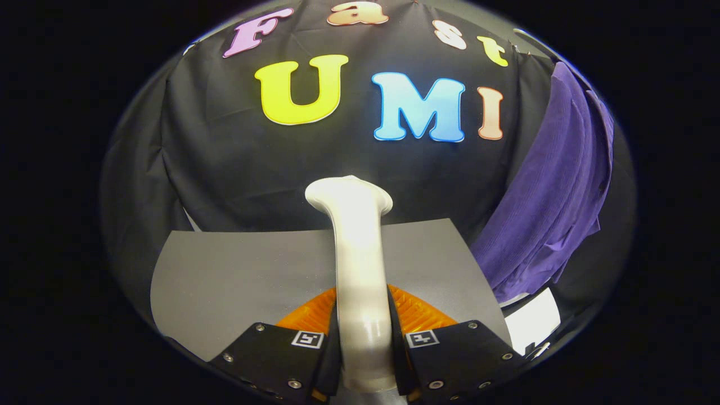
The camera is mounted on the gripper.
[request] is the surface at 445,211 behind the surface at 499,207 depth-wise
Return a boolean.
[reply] true
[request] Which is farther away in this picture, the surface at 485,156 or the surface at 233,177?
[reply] Looks like the surface at 485,156.
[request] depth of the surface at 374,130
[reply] Its depth is about 21.8 inches.
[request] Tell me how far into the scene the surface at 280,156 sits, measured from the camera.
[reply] Looks like 20.9 inches.
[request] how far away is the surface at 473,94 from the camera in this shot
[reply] Estimated at 18.3 inches.
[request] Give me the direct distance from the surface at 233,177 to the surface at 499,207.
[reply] Close to 29.5 inches.
